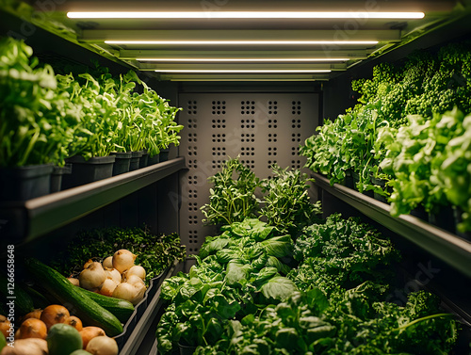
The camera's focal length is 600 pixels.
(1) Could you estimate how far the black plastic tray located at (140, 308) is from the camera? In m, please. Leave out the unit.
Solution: 1.45
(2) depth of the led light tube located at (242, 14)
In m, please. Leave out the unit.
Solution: 1.13
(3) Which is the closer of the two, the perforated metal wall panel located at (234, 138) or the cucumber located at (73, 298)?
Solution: cucumber
